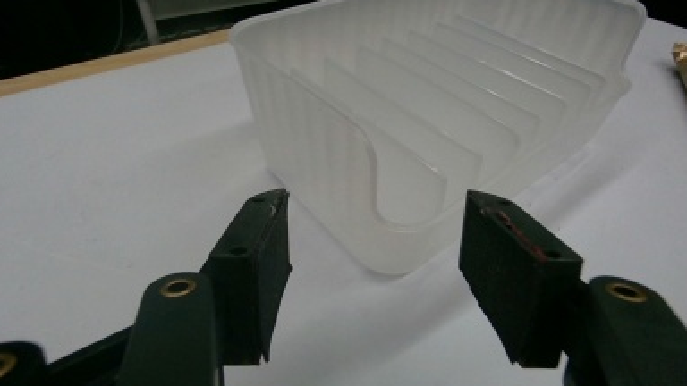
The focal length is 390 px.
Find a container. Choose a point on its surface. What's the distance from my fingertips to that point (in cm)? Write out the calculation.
Where the fingertips would meet: pixel (371, 224), depth ≈ 11.4 cm
Container: pixel (432, 88), depth ≈ 24.3 cm
Forward = object depth - fingertip depth = 24.3 - 11.4 = 12.9 cm
Right of the fingertips ≈ 4.9 cm
Down from the fingertips ≈ -7.7 cm
Distance = sqrt(forward^2 + right^2 + down^2) = sqrt(12.9^2 + 4.9^2 + (-7.7)^2) = 15.8 cm
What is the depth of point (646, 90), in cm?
35.6
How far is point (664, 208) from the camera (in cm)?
25.1
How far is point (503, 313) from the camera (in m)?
0.082
